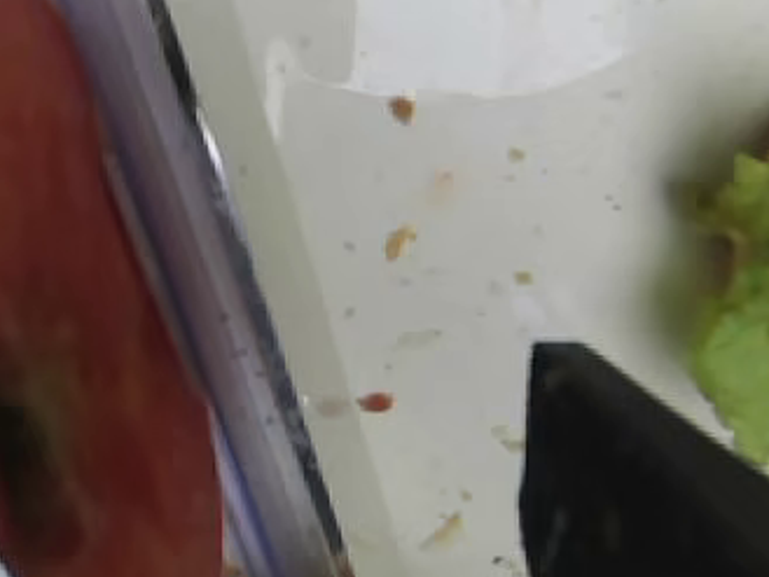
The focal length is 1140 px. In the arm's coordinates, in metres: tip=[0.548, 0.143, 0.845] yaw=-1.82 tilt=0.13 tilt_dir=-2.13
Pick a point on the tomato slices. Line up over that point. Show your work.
Tomato slices: pixel (47, 433)
Spot straight below the gripper: (204, 191)
Offset right in the picture ≈ -0.022 m
Offset up in the picture ≈ 0.000 m
Picture right, in the arm's axes = (cos(yaw), sin(yaw)) = (cos(-1.82), sin(-1.82)) = (-0.247, -0.969)
Picture up, in the arm's axes = (-sin(yaw), cos(yaw)) = (0.969, -0.247)
Move = offset right × picture right + offset up × picture up = -0.022 × (-0.247, -0.969) + 0.000 × (0.969, -0.247) = (0.005, 0.021) m
Goal = tip + move = (0.548, 0.143) + (0.005, 0.021) = (0.553, 0.164) m
Distance to move = √(0.005² + 0.021²) = 0.022 m
Lined up before the move (within 0.02 m)? 0.022 ≥ 0.02, so no
